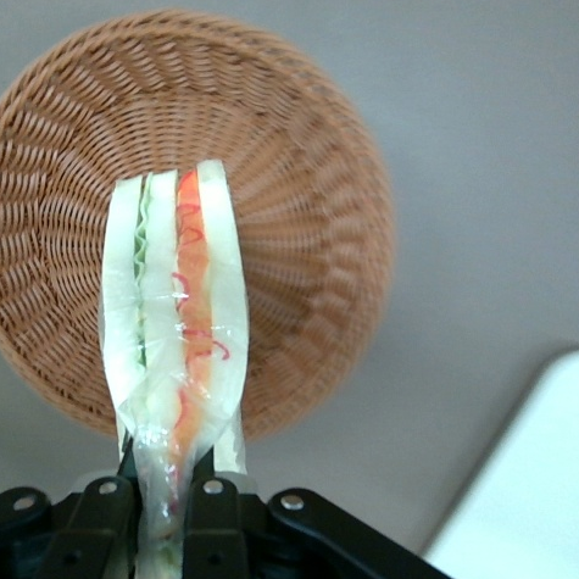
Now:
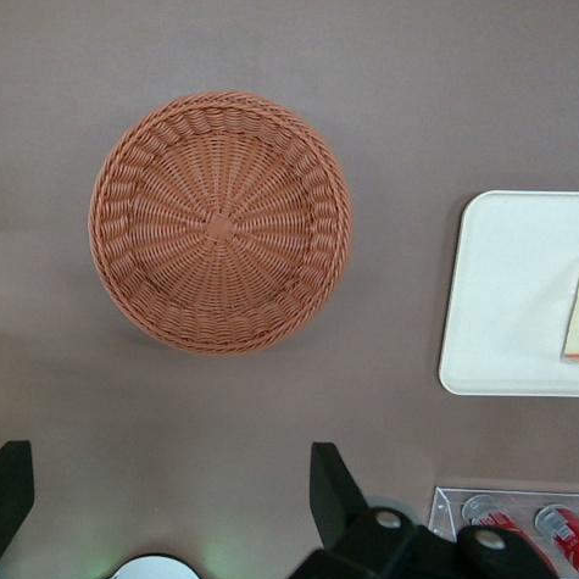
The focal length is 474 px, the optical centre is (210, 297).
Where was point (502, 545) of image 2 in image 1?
on the gripper
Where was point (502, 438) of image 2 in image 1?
out of view
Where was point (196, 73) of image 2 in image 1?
out of view
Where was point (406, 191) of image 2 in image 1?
[478, 302]
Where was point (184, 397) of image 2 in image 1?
[46, 460]
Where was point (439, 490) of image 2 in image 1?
out of view
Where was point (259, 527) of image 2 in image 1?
out of view
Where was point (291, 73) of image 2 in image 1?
[377, 51]
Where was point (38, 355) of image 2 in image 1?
out of view
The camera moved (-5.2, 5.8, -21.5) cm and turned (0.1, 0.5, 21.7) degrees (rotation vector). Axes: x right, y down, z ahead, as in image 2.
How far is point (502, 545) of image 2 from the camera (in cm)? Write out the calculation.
In image 1: it moves with the camera, so can't triangulate
Depth by eye: about 9.2 cm
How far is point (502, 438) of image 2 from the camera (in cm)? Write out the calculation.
In image 1: out of view, so can't triangulate
Depth by eye: about 65.0 cm
